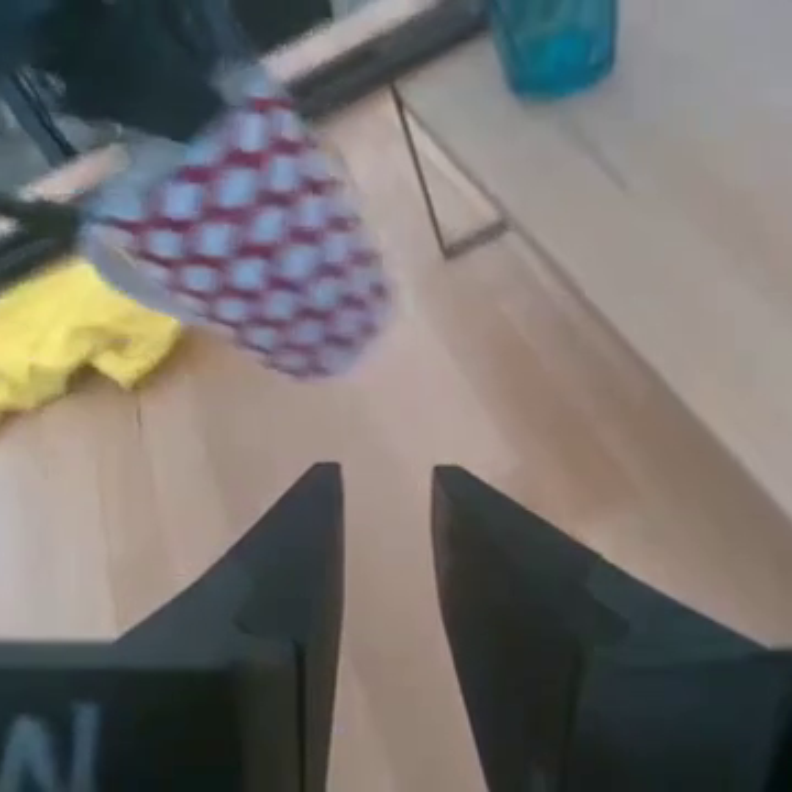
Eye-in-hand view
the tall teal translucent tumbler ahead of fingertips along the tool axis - 33.6 centimetres.
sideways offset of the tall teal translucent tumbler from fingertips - 12.1 centimetres right.
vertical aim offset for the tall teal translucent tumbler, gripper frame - 10.2 centimetres up.
